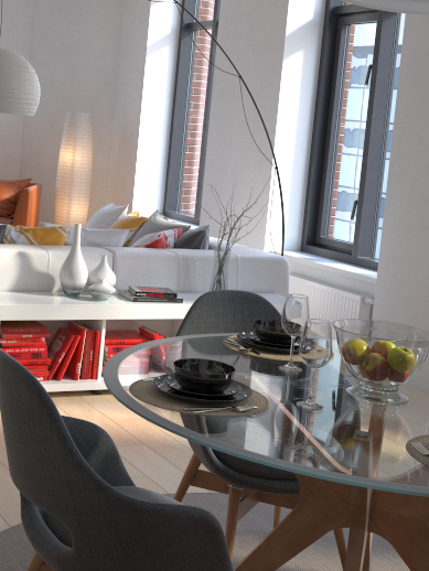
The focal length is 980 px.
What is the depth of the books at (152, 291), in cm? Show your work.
Opposite edges: (128, 292), (177, 293)
Actual size ≈ 27.4 cm
Size in the image = √((177 − 128)² + (293 − 292)²) = 49 px
Distance from the camera = focal length × actual size ÷ size in the image = 980 × 27.4 ÷ 49 = 548.0 cm
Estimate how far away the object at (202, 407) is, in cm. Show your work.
Opposite edges: (128, 391), (267, 408)
Actual size ≈ 36.0 cm
Size in the image = √((267 − 128)² + (408 − 391)²) = 140 px
Distance from the camera = focal length × actual size ÷ size in the image = 980 × 36.0 ÷ 140 = 252.0 cm
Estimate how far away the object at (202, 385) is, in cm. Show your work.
Opposite edges: (155, 379), (251, 395)
Actual size ≈ 25.2 cm
Size in the image = √((251 − 155)² + (395 − 379)²) = 97 px
Distance from the camera = focal length × actual size ÷ size in the image = 980 × 25.2 ÷ 97 = 254.6 cm
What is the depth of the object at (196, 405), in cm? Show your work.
Opposite edges: (130, 390), (266, 407)
Actual size ≈ 35.1 cm
Size in the image = √((266 − 130)² + (407 − 390)²) = 137 px
Distance from the camera = focal length × actual size ÷ size in the image = 980 × 35.1 ÷ 137 = 251.1 cm
